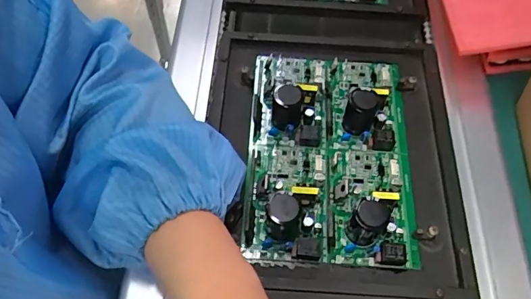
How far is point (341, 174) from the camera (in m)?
0.375
